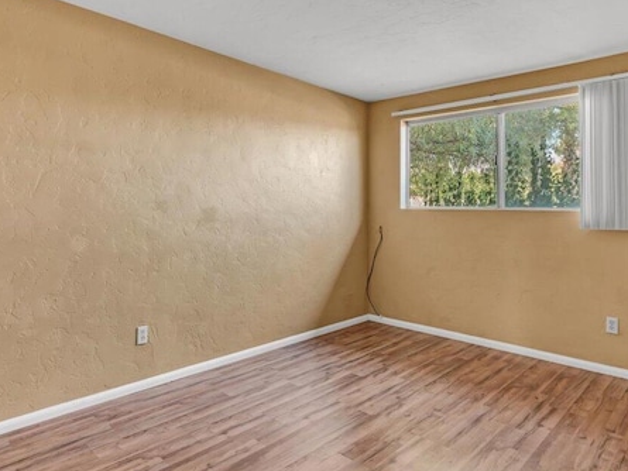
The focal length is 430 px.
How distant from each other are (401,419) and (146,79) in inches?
106

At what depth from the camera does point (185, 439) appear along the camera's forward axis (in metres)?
2.29

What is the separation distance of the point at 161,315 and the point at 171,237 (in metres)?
0.54

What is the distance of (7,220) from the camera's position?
2.25 meters

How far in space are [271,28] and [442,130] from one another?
2.19m

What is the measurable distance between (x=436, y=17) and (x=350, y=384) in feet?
8.11

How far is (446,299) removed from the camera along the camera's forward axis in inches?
165

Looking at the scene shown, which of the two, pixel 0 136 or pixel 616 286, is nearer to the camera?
pixel 0 136

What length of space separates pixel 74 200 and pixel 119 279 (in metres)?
0.57

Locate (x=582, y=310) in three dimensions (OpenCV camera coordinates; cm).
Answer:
(209, 59, 347)

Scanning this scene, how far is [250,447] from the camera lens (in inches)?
87.9

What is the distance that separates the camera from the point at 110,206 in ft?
8.70

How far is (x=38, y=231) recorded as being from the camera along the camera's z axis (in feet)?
7.75

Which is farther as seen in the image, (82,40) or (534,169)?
(534,169)

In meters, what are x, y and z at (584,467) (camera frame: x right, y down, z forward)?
(1.29, 1.11, 2.14)

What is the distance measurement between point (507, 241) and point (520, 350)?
3.05 ft

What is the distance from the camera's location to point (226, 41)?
3.00 meters

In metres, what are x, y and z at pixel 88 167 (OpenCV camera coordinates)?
(-1.38, -0.42, 2.55)

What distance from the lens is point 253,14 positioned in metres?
2.57

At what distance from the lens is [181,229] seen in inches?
120

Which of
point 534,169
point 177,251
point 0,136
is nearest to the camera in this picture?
point 0,136

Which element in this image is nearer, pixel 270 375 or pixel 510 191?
pixel 270 375

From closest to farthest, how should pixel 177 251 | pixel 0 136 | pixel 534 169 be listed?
pixel 0 136
pixel 177 251
pixel 534 169
